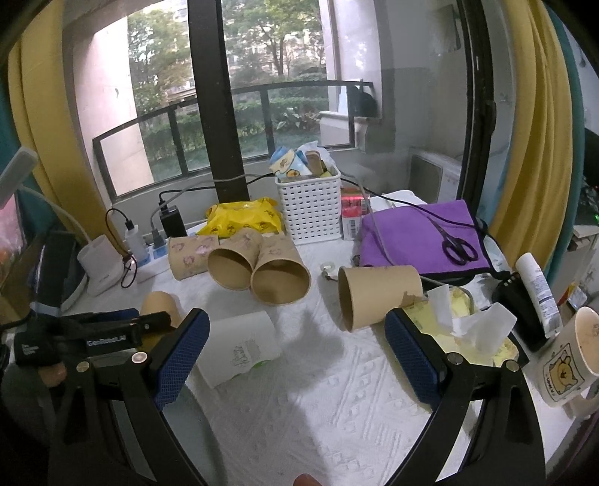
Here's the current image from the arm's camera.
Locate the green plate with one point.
I can't find the green plate in this picture.
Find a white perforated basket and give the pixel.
x=311, y=209
